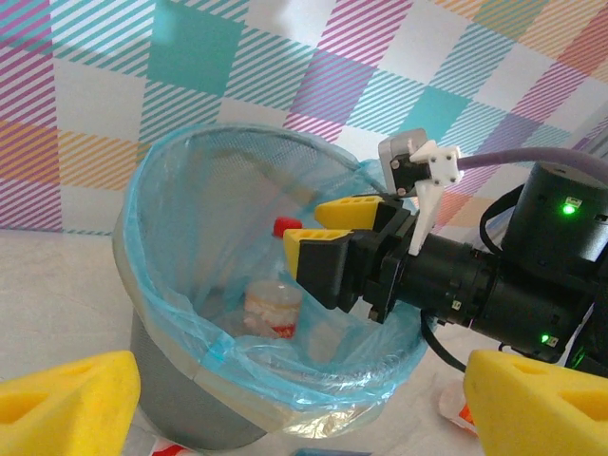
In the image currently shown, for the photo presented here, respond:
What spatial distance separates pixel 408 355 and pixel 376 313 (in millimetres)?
36

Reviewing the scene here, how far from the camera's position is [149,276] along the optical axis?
0.22 m

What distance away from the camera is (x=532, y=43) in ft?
1.63

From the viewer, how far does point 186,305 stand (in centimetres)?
21.3

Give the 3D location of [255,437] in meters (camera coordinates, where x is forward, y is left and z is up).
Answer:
(0.413, 0.048, -0.232)

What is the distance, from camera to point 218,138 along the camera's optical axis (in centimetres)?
35.3

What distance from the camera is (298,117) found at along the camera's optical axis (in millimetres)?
498

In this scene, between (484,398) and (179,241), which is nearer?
(484,398)

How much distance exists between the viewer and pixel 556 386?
0.229 ft

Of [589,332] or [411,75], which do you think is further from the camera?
[411,75]

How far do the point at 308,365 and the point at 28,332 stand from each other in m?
0.38

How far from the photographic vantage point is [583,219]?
19.8 centimetres

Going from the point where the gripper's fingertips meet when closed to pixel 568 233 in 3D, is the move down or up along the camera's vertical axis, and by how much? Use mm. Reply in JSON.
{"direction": "up", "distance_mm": 33}

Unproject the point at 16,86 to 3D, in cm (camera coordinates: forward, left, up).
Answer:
(38.4, 29.4, 14.8)

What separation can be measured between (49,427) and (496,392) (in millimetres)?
86

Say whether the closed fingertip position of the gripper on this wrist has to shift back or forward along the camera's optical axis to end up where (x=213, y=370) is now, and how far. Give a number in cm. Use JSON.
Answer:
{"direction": "forward", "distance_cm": 11.3}

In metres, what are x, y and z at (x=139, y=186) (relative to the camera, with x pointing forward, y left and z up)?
(0.260, 0.112, 0.030)

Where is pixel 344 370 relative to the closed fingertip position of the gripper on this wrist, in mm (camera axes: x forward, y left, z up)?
(139, -28, -53)

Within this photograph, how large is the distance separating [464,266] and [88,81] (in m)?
0.41

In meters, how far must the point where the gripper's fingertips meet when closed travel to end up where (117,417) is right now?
0.04

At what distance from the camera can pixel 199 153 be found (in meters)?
0.34

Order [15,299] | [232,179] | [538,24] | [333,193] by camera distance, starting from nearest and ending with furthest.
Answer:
[232,179] < [333,193] < [15,299] < [538,24]

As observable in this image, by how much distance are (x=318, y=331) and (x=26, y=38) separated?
1.341 ft

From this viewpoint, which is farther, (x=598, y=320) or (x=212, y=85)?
(x=212, y=85)

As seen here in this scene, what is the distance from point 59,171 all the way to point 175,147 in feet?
0.86

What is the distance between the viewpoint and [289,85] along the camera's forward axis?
460mm

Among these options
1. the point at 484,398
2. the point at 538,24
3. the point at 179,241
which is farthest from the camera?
the point at 538,24
